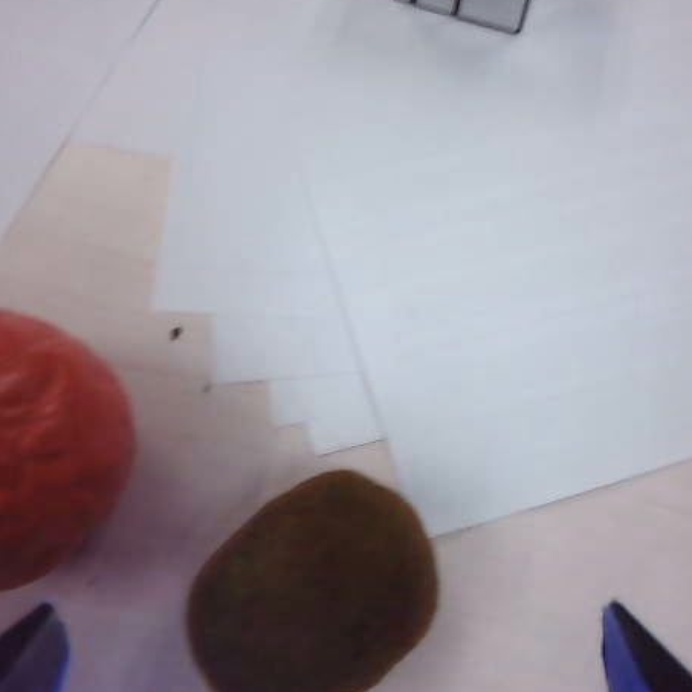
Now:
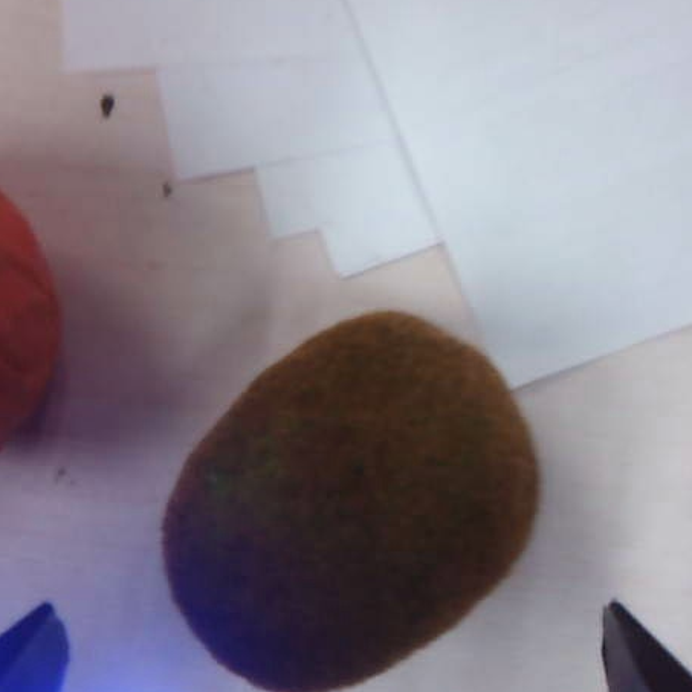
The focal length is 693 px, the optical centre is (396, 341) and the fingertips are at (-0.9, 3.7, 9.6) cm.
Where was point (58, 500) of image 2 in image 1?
[88, 604]
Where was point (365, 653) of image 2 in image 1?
[323, 683]
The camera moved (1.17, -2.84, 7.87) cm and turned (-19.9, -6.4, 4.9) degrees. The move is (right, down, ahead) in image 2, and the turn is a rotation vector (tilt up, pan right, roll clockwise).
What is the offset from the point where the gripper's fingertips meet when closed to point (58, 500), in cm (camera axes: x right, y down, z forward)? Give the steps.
In image 1: (88, 604)
Lens distortion: small
Without the rotation = (88, 604) rotated by (19.9, 6.4, -4.9) degrees = (206, 366)
Disparity in x = 206 - 58 = 148 px
Pixels from centre = 206 - 396 = -190 px
Depth = (focal length · move right - pixels from centre · move ahead) / disparity = (693 · 1.17 - (-190) · 7.87) / 148 = (810.81 - (-1495.3)) / 148 = 2306.11 / 148 = 15.6 cm
Right of the camera = (x - centre x) · depth / focal length = (58 - 396) · 15.6 / 693 = -7.6 cm
Down from the camera = (y - centre y) · depth / focal length = (500 - 341) · 15.6 / 693 = 3.6 cm
Offset = (right, down, depth) - fingertips = (-7.6, 3.6, 15.6) - (-0.9, 3.7, 9.6) = (-6.7, -0.1, 6.0) cm
Is that point where the fingertips would close? no
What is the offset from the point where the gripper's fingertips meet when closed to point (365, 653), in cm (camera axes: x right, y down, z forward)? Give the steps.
In image 1: (323, 683)
Lens distortion: small
Without the rotation = (323, 683) rotated by (19.9, 6.4, -4.9) degrees = (421, 419)
Disparity in y = 419 - 653 = -234 px
Pixels from centre = 419 - 341 = 78 px
Depth = (focal length · move down - pixels from centre · move ahead) / disparity = (693 · (-2.84) - 78 · 7.87) / (-234) = (-1968.12 - 613.86) / (-234) = -2581.98 / (-234) = 11.0 cm
Right of the camera = (x - centre x) · depth / focal length = (365 - 396) · 11.0 / 693 = -0.5 cm
Down from the camera = (y - centre y) · depth / focal length = (653 - 341) · 11.0 / 693 = 5.0 cm
Offset = (right, down, depth) - fingertips = (-0.5, 5.0, 11.0) - (-0.9, 3.7, 9.6) = (0.4, 1.3, 1.4) cm
Is that point where the fingertips would close? maybe
